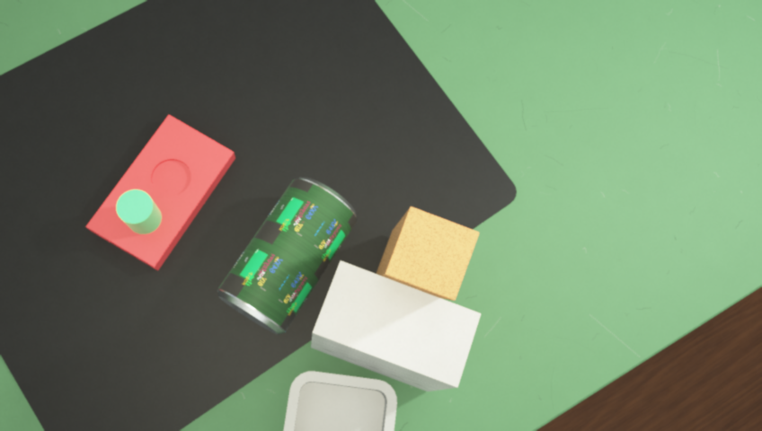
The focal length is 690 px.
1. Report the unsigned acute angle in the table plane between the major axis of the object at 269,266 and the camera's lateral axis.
About 59 deg.
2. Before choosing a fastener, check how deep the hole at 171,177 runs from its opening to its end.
About 0.3 centimeters.
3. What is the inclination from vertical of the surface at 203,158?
About 90 deg.
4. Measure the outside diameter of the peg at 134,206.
About 2.9 centimeters.
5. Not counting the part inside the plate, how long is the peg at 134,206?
About 3.7 centimeters.
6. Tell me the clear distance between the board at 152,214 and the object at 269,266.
About 6.2 centimeters.
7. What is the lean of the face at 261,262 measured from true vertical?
About 70 deg.
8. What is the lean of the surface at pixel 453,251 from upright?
About 79 deg.
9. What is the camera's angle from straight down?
About 17 deg.
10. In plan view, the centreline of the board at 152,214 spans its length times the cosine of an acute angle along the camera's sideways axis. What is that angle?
About 60 deg.
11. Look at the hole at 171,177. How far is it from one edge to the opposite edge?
About 3.5 centimeters.
